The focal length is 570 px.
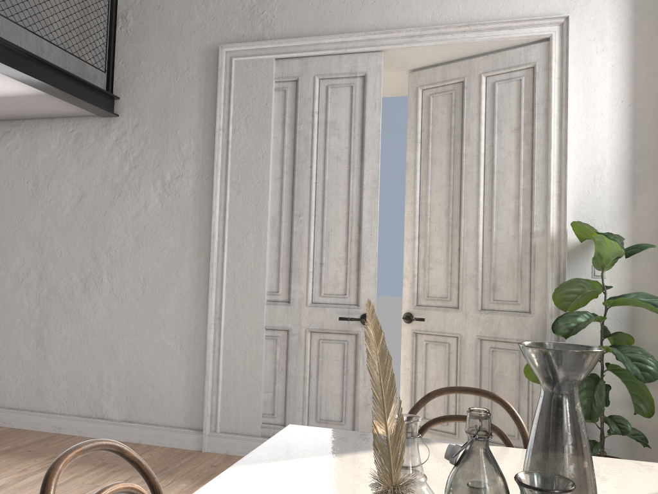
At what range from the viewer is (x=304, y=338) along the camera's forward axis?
3.94 metres

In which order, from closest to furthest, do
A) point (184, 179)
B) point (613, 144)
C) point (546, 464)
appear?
point (546, 464) → point (613, 144) → point (184, 179)

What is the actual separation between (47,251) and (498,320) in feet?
11.3

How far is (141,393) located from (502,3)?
3.69 m

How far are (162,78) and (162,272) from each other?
147 centimetres

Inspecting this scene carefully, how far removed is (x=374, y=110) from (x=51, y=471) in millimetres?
3303

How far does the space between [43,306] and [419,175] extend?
10.2 ft

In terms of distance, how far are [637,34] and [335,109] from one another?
1934 millimetres

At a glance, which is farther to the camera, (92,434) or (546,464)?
(92,434)

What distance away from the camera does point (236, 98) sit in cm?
415

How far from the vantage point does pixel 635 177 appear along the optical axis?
135 inches

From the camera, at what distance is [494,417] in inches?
146

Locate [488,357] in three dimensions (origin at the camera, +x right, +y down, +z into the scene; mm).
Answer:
(1053, 698, 3756)

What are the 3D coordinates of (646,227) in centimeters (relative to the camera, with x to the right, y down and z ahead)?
(189, -15, 339)

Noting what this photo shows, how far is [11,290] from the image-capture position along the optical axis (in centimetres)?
459

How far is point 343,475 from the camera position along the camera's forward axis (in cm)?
137

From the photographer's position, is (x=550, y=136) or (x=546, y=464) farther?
(x=550, y=136)

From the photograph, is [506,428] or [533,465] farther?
[506,428]

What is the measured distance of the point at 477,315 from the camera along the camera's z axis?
150 inches

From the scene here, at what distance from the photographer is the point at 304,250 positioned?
397cm

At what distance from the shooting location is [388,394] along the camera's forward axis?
656 mm

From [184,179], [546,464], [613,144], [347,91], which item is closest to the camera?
[546,464]

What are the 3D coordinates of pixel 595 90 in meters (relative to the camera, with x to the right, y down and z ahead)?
(1.64, -0.99, 3.51)
